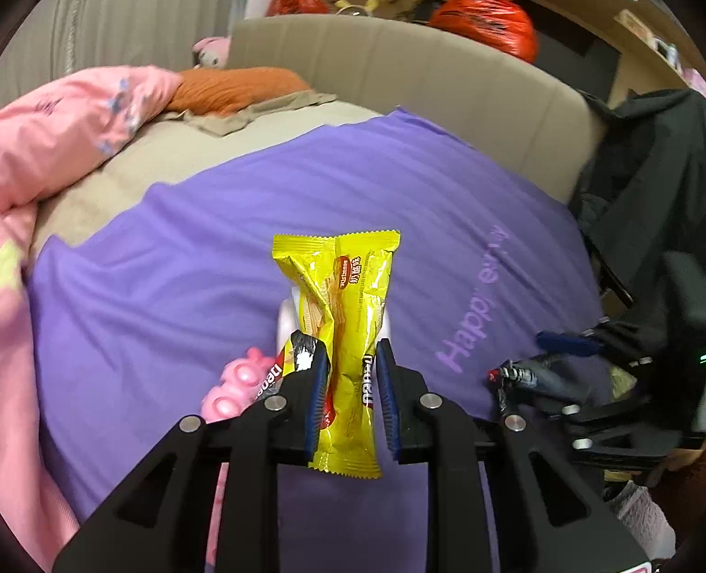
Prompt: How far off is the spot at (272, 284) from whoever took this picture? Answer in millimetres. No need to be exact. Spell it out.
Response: Two hundred eighteen millimetres.

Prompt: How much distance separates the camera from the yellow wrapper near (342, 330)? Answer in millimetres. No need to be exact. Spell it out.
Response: One hundred twenty millimetres.

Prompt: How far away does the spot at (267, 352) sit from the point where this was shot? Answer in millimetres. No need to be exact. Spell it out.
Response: One hundred eighty-one millimetres.

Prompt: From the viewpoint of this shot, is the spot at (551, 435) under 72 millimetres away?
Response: No.

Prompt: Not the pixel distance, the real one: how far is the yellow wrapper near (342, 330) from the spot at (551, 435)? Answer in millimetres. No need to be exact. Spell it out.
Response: Two hundred six millimetres.

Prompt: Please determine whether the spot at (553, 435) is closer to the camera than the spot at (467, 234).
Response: Yes.

